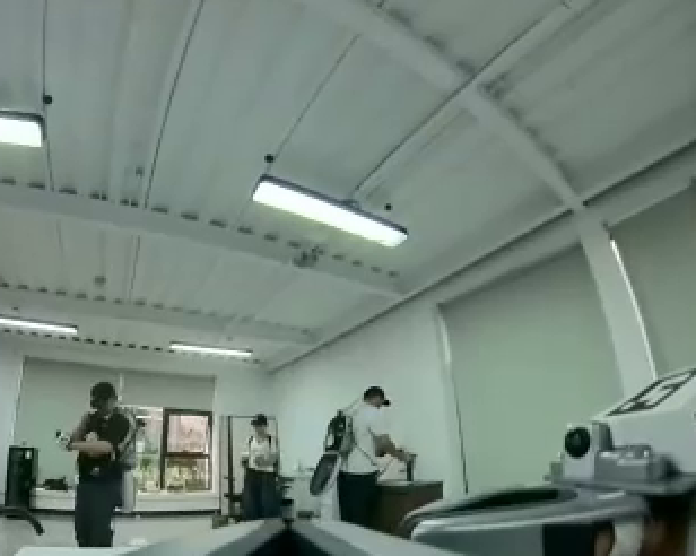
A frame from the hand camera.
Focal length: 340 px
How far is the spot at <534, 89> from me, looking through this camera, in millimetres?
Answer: Roughly 1900 mm
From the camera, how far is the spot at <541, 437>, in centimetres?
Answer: Roughly 255.9 cm
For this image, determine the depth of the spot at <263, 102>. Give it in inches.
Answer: Roughly 72.5 in
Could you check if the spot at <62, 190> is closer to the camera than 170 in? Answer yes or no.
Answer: Yes
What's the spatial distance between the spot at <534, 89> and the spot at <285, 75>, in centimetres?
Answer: Roughly 138.7 cm
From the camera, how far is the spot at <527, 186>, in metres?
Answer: Roughly 2.597 m
